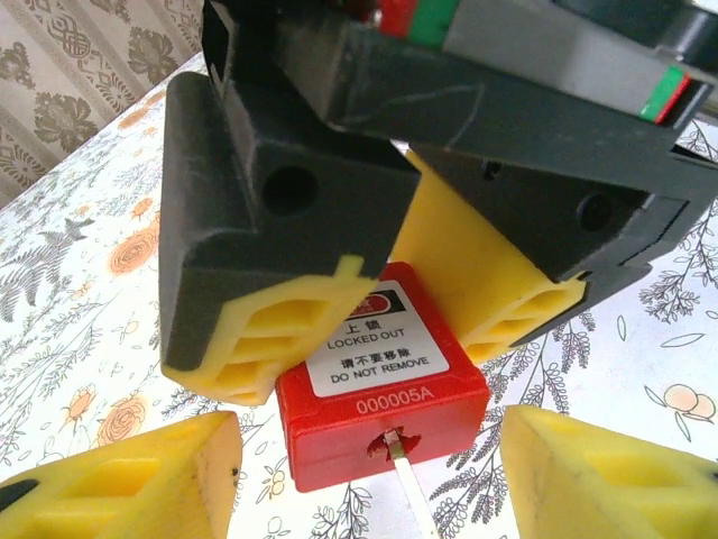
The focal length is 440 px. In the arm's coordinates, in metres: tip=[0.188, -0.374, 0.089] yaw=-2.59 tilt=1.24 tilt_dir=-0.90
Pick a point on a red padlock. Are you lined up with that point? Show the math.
Red padlock: pixel (381, 383)
Spot straight below the gripper: (371, 430)
Error right in the picture: about 0.008 m
Error up in the picture: about 0.001 m
Picture right, in the arm's axes = (cos(yaw), sin(yaw)) = (cos(-2.59), sin(-2.59)) = (-0.852, -0.524)
Picture up, in the arm's axes = (-sin(yaw), cos(yaw)) = (0.524, -0.852)
Move = error right * picture right + error up * picture up = 0.008 * (-0.852, -0.524) + 0.001 * (0.524, -0.852) = (-0.006, -0.005) m
Target = tip + move = (0.188, -0.374) + (-0.006, -0.005) = (0.182, -0.379) m
Distance to move = sqrt((-0.006)^2 + (-0.005)^2) = 0.008 m
Lined up (within 0.02 m)? 0.008 < 0.02, so yes
